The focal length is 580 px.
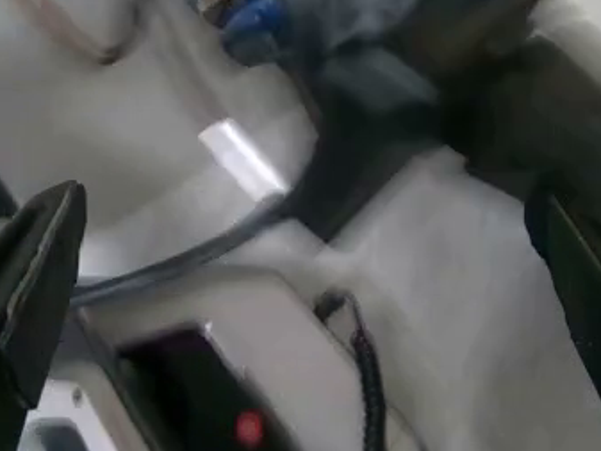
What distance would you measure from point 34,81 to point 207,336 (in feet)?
1.29

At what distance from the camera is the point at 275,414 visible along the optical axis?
579 millimetres

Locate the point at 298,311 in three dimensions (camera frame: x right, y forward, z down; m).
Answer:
(-0.004, 0.614, 0.090)

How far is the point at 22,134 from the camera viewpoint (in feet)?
2.47

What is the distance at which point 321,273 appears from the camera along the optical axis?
25.03 inches

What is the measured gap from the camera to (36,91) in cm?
72.4

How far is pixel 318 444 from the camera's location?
1.835ft

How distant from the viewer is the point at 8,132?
0.74 metres

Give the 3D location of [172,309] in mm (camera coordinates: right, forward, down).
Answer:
(-147, 651, 95)

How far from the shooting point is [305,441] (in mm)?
563

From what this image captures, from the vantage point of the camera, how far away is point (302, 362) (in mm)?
592

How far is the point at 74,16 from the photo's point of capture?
68.6 centimetres

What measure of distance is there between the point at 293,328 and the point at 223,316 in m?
0.08

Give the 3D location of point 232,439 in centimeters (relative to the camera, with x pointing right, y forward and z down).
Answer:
(-6.9, 58.3, 21.5)
